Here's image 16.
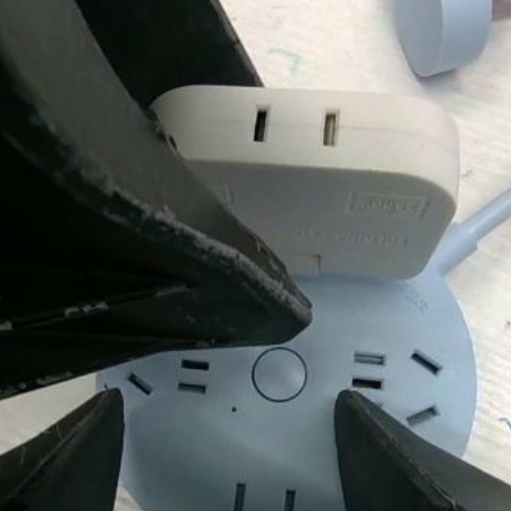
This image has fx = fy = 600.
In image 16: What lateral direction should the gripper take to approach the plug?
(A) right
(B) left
A
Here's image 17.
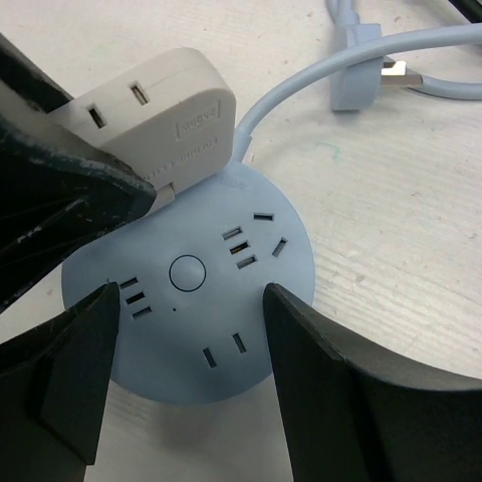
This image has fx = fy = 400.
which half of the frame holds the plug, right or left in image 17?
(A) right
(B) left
B
